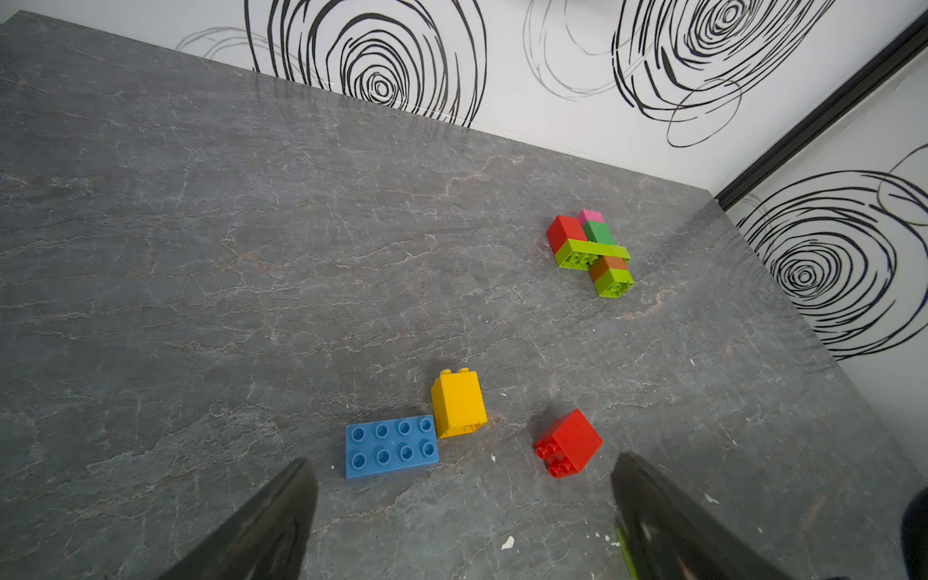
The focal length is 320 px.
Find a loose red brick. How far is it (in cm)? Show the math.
Location: (568, 442)
Opposite edges: (545, 463), (592, 427)
Apparent span = √((592 - 545)² + (463 - 427)²) = 59 px
Physical span ≈ 4.9 cm
Distance from the camera = focal length · physical span / apparent span = 320 · 4.9 / 59 = 26.6 cm
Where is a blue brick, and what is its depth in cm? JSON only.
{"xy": [391, 445], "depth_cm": 23.0}
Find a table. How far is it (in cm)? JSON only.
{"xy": [201, 301], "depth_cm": 25.6}
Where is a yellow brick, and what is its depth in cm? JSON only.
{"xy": [458, 404], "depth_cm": 25.0}
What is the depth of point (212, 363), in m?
0.24
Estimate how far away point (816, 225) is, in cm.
60.9
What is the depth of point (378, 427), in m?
0.23
